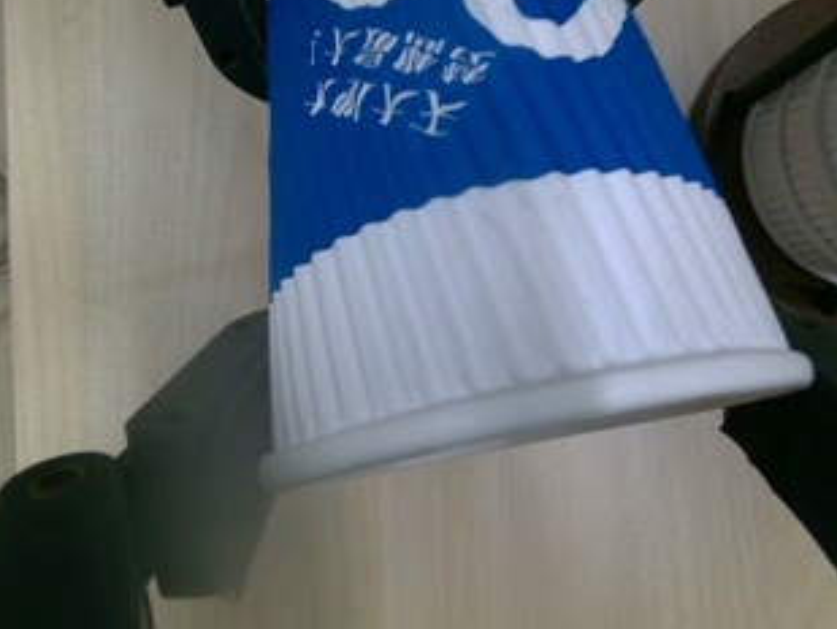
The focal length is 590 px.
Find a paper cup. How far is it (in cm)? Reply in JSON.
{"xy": [521, 299], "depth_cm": 5.2}
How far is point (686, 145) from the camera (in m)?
0.065
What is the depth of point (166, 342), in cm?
17.6
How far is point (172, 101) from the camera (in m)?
0.176
